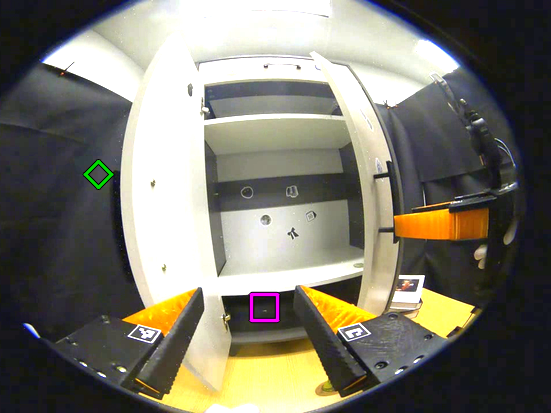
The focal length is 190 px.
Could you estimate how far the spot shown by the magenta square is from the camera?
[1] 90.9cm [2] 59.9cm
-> 2
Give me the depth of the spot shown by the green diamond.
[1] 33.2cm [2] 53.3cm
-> 2
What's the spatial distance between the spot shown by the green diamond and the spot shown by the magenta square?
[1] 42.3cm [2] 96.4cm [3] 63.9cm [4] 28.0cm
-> 2
